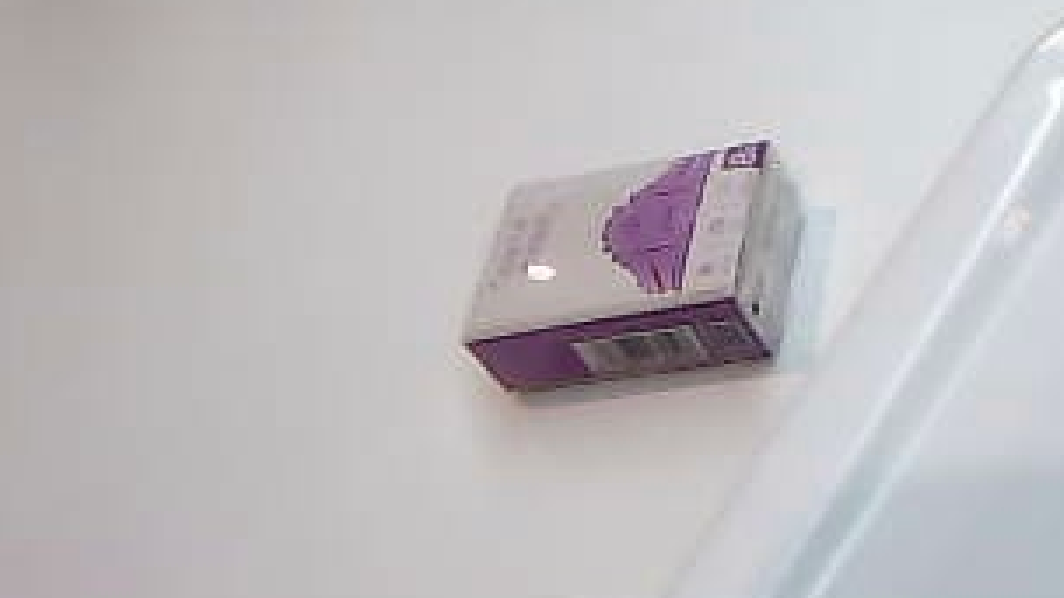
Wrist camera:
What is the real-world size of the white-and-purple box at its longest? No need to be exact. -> 8 cm or so.
